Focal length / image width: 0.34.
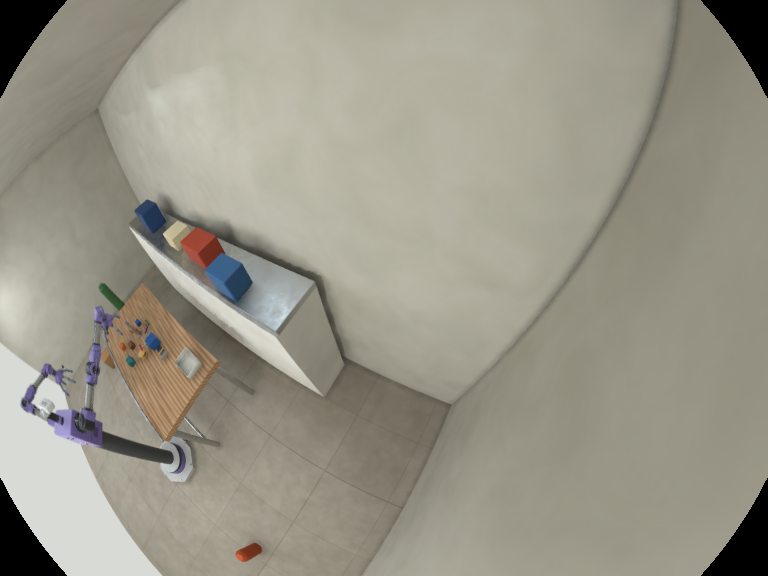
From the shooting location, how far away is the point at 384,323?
60.82 inches

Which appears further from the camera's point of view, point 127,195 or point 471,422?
point 127,195

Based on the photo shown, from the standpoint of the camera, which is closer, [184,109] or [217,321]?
[184,109]

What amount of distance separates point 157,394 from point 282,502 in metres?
1.374

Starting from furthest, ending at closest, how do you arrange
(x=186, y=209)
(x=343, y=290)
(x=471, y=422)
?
(x=186, y=209), (x=343, y=290), (x=471, y=422)

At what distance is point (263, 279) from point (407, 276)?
867 mm

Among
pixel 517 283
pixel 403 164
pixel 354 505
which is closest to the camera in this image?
pixel 403 164

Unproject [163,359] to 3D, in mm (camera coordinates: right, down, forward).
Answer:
(-1800, 584, 1506)

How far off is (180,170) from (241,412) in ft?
7.245

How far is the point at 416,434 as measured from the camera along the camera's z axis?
78.77 inches

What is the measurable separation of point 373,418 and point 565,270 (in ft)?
6.474

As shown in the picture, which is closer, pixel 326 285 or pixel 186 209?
pixel 326 285

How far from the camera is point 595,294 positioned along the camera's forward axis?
0.501 m

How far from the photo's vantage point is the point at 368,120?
66.0cm

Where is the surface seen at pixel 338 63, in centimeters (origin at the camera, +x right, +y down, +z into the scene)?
(-13.1, -64.9, 53.9)

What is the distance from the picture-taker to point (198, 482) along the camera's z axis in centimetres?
152.9

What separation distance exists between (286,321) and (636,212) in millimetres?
1449

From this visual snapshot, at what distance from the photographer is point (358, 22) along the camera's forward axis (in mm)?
419

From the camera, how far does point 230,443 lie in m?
1.845

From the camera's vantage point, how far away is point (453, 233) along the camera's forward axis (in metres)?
0.842

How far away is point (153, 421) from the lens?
120.2cm

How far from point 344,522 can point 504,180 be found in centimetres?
249.2

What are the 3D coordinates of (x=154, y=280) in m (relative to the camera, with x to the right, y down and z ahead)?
(-3.815, -0.125, 3.092)
